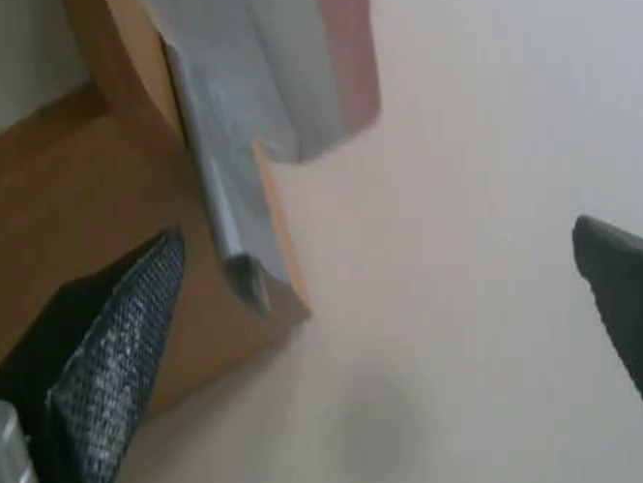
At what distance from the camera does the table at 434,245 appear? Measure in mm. 434 millimetres.
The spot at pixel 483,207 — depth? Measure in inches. 17.1 inches.
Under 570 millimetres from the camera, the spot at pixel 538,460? Yes.
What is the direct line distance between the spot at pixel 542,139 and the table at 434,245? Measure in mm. 131 millimetres.
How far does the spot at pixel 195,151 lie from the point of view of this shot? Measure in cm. 17.8 centimetres.
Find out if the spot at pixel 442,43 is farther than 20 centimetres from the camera Yes.
